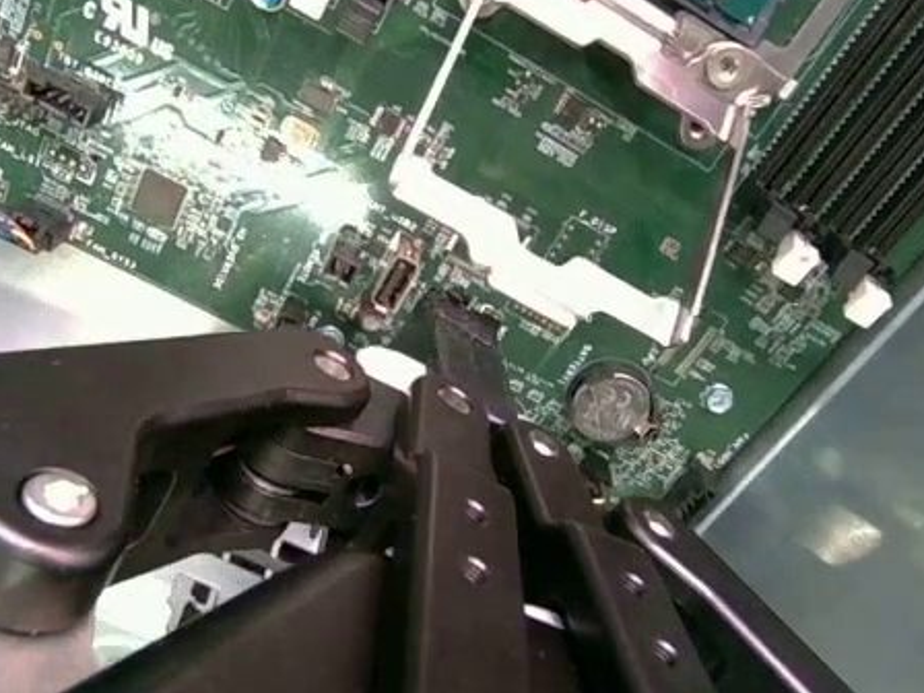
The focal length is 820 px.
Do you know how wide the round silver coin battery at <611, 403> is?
2.1 cm
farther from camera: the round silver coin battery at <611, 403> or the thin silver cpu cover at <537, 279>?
the round silver coin battery
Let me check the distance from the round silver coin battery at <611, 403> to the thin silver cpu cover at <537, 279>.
7.6 cm
